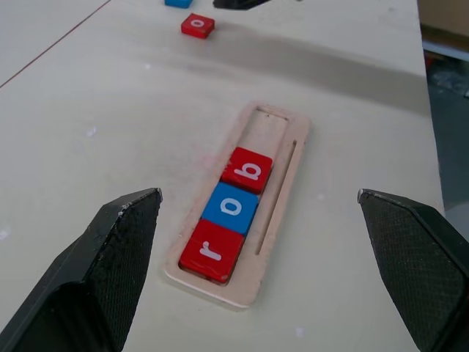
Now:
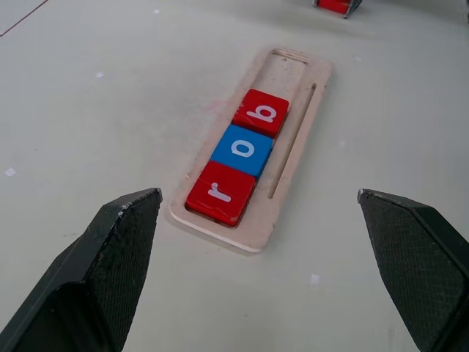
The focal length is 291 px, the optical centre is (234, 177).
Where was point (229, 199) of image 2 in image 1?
[219, 257]
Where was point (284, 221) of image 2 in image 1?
[270, 276]
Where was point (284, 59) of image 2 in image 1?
[267, 115]
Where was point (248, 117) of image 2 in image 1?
[235, 175]
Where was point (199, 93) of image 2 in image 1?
[189, 149]
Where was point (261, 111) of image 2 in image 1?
[247, 169]
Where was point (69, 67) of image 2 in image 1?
[64, 123]
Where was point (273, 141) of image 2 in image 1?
[259, 197]
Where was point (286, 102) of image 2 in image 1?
[270, 159]
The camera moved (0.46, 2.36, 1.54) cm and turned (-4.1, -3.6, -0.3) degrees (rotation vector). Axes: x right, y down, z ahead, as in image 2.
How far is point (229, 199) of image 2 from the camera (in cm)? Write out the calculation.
In image 1: (219, 257)
Lens distortion: small
With the camera's turn undone = (219, 257) rotated by (4.1, 3.6, 0.3) degrees = (237, 235)
Disparity in y = 235 - 199 = 36 px
Pixels from centre = 235 - 177 = 58 px
Depth = (focal length * move down - pixels from centre * move ahead) / disparity = (291 * 2.36 - 58 * 1.54) / 36 = (686.76 - 89.32) / 36 = 597.44 / 36 = 16.6 cm
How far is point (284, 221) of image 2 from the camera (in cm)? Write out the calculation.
In image 1: (270, 276)
Lens distortion: small
With the camera's turn undone = (270, 276) rotated by (4.1, 3.6, 0.3) degrees = (287, 254)
Disparity in y = 254 - 221 = 33 px
Pixels from centre = 254 - 177 = 77 px
Depth = (focal length * move down - pixels from centre * move ahead) / disparity = (291 * 2.36 - 77 * 1.54) / 33 = (686.76 - 118.58) / 33 = 568.18 / 33 = 17.2 cm
